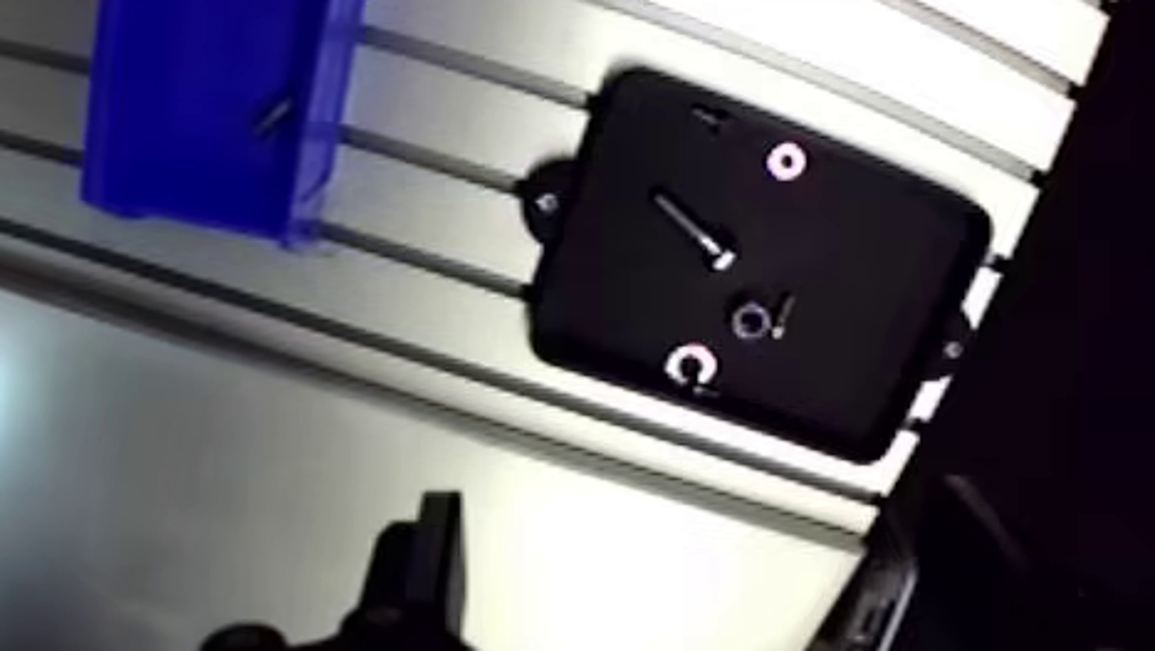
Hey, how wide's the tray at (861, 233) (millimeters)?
151
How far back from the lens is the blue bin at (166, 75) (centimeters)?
42.1
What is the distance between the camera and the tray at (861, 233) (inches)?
17.4
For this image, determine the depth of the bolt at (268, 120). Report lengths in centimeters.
42.8
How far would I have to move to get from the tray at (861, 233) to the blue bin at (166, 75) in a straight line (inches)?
13.7
